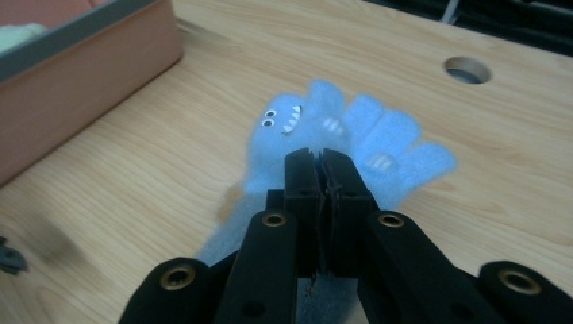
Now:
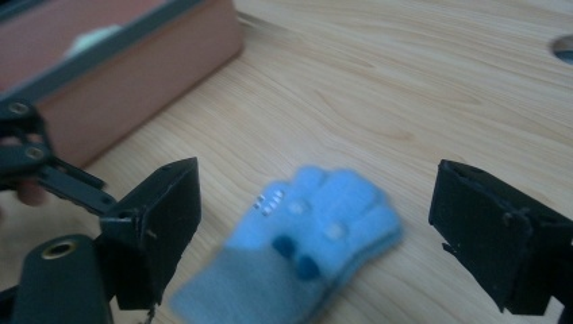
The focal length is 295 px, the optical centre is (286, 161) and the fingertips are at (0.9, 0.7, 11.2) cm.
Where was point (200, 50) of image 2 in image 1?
[140, 56]
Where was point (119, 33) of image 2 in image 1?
[47, 34]
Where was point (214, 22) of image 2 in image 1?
[155, 28]
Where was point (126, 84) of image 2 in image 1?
[59, 91]
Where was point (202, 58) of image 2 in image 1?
[142, 64]
